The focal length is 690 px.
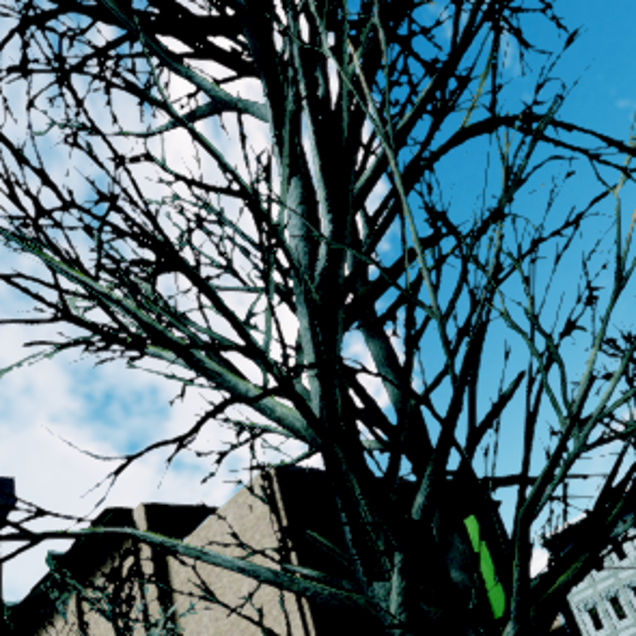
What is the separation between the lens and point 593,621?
36.2 meters

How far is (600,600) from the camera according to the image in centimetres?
3607

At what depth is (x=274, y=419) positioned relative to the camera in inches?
125

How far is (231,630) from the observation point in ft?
64.2

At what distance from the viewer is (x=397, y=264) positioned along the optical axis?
3.92 m

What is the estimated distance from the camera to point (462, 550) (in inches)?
147

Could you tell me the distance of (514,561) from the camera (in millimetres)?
2454

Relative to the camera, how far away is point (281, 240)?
8.56 feet

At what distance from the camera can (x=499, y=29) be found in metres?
2.33
